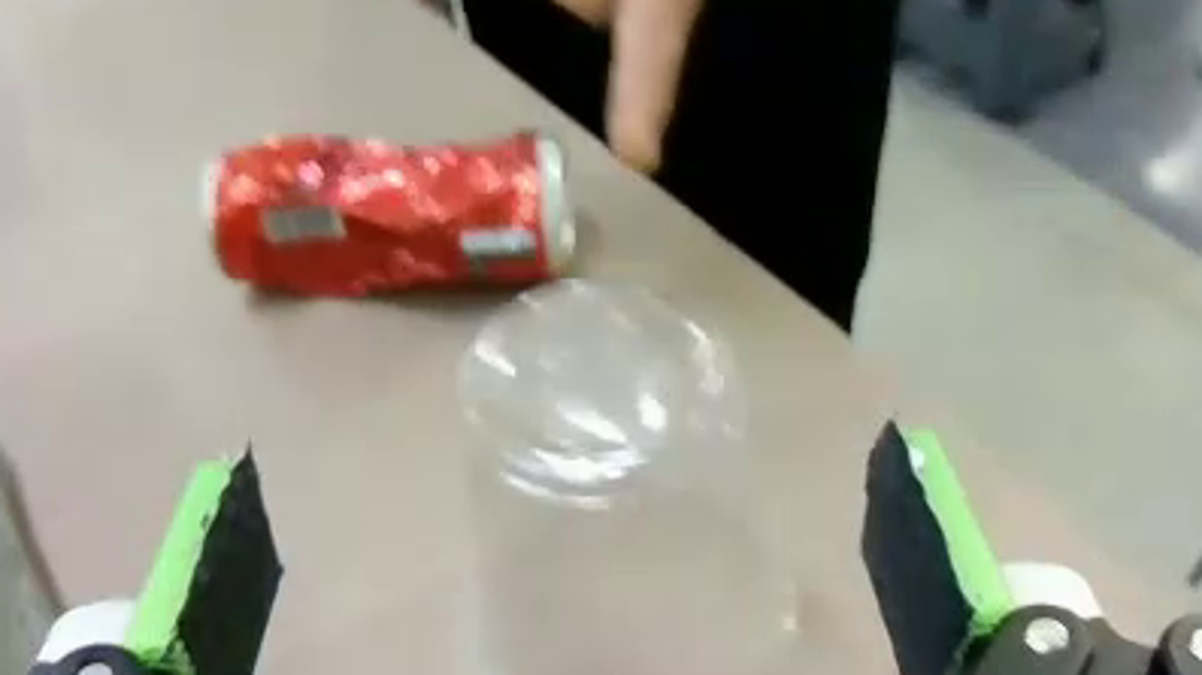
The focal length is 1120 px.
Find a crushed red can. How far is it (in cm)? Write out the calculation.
Pixel: (313, 216)
Edges: (210, 217), (570, 213)
Apparent size = sqrt((570 - 210)**2 + (217 - 213)**2) = 360 px
Actual size ~ 12.5 cm
Depth = focal length * actual size / apparent size = 1120 * 12.5 / 360 = 38.9 cm
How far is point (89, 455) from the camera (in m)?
0.36
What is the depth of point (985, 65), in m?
1.83
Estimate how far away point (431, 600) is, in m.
0.30
